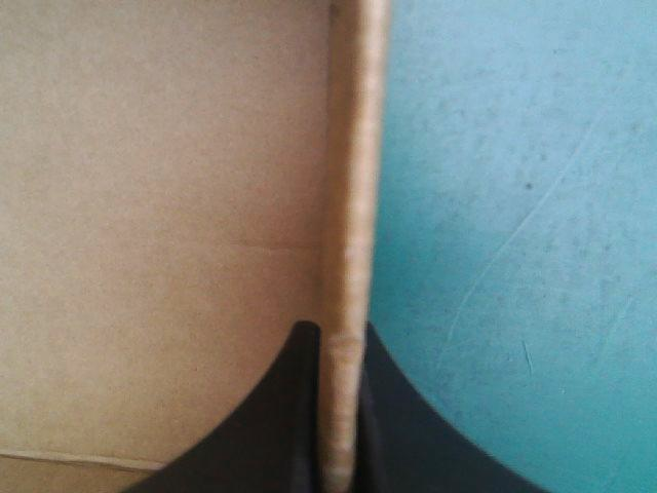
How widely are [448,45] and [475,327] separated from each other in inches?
3.43

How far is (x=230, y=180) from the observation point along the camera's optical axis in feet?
0.501

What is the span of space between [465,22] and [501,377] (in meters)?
0.111

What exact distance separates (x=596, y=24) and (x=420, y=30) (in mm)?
49

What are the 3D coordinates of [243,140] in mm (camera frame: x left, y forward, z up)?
(25, 150, 24)

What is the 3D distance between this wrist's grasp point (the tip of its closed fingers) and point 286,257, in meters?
0.042

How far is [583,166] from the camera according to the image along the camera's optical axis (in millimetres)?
152

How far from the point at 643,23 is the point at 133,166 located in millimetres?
153

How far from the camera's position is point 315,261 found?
0.156m

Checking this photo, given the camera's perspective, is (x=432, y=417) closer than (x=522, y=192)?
Yes

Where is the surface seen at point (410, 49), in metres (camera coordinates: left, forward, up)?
(-0.024, 0.149, 0.051)

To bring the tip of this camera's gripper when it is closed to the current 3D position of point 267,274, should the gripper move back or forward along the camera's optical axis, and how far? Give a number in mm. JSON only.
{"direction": "forward", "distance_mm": 35}

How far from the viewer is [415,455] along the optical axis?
0.068 m

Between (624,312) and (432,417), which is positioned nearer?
(432,417)

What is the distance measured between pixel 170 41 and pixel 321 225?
0.227 ft

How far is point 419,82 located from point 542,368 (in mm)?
98

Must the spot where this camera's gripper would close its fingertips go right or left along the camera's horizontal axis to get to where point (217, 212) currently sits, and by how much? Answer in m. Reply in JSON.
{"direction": "left", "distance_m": 0.035}

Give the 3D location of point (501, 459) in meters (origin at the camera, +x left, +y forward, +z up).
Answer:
(-0.058, 0.171, -0.079)

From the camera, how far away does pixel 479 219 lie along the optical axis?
157mm

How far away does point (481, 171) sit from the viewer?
15.4 centimetres

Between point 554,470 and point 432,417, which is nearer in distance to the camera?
point 432,417

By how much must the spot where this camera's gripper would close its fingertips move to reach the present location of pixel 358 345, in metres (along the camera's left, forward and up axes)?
(-0.005, -0.019, 0.007)

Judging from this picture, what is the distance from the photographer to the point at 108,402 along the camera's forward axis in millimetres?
170

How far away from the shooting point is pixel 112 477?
0.175 m

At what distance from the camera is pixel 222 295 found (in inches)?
6.28
